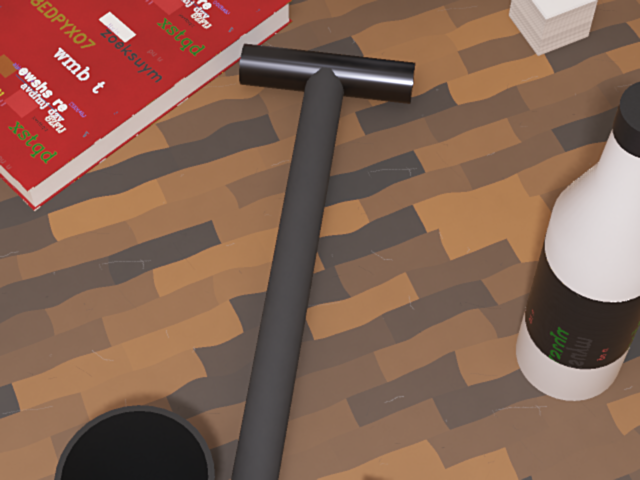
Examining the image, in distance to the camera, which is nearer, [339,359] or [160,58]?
[339,359]

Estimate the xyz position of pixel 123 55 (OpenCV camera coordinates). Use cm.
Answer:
(-12.5, -11.8, 84.6)

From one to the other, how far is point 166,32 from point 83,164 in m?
0.11

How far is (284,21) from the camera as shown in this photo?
0.89 metres

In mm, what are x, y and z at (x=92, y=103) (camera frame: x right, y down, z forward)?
(-142, -85, 826)

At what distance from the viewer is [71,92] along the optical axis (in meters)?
0.83

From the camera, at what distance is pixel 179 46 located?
33.47 inches

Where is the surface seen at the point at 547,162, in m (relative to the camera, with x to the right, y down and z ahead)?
(0.142, -0.048, 0.830)

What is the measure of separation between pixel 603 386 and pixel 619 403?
1.5cm

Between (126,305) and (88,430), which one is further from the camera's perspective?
(126,305)

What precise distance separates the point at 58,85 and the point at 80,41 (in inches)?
1.46

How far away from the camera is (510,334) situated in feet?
2.52

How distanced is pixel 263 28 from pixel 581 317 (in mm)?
320

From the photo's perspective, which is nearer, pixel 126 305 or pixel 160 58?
pixel 126 305

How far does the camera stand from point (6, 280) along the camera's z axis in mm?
785

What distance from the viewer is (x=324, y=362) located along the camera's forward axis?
0.76 metres

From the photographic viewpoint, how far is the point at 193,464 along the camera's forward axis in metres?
0.66

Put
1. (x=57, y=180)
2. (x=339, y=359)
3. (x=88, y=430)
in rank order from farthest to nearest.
(x=57, y=180)
(x=339, y=359)
(x=88, y=430)

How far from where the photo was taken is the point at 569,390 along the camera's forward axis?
0.73 m

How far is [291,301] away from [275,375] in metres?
0.05

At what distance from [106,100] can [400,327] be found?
0.767ft

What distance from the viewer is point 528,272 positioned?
788 millimetres

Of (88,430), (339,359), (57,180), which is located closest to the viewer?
(88,430)
